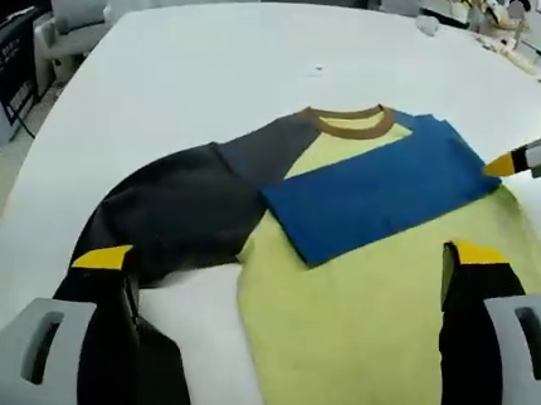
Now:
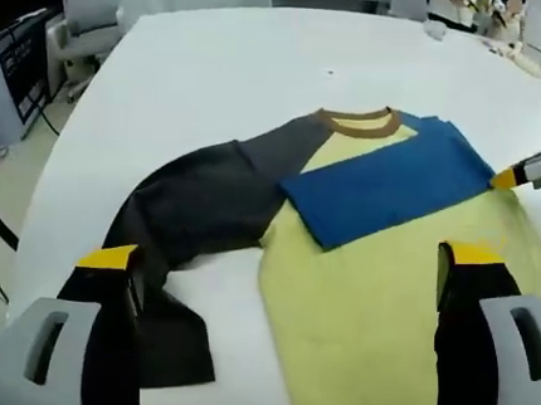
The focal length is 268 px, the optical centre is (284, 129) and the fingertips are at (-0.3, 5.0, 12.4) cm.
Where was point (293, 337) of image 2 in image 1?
[276, 360]
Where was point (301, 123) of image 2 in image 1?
[286, 123]
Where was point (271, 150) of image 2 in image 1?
[252, 153]
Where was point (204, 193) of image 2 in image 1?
[180, 200]
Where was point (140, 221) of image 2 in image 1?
[106, 235]
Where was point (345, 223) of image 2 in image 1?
[333, 234]
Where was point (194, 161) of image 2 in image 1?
[170, 166]
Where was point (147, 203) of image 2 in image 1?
[116, 214]
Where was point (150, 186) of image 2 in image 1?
[122, 194]
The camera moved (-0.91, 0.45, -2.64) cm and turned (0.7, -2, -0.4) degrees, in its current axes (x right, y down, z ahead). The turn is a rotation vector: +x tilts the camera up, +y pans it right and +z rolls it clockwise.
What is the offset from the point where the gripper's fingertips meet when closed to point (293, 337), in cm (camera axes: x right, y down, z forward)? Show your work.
Match in image 1: (276, 360)
Lens distortion: too large to triangulate
Estimated depth ≈ 15.6 cm
Right of the camera ≈ 0.7 cm
Down from the camera ≈ 15.7 cm
Offset = (right, down, depth) − fingertips = (0.7, 15.7, 15.6) − (-0.3, 5.0, 12.4) = (1.0, 10.7, 3.2) cm
Between the fingers? no
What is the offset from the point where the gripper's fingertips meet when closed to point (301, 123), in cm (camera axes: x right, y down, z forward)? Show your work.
Match in image 1: (286, 123)
Lens distortion: small
With the camera's turn undone = (286, 123) rotated by (-0.7, 2, 0.4) degrees = (295, 126)
Parallax in x = 295 − 301 = -6 px, too small to triangulate
Estimated depth ≈ 36.7 cm
Right of the camera = (x − centre x) × depth / focal length = (301 − 284) × 36.7 / 268 = 2.3 cm
Down from the camera = (y − centre y) × depth / focal length = (123 − 129) × 36.7 / 268 = -0.8 cm
Offset = (right, down, depth) − fingertips = (2.3, -0.8, 36.7) − (-0.3, 5.0, 12.4) = (2.6, -5.8, 24.3) cm
Between the fingers? no
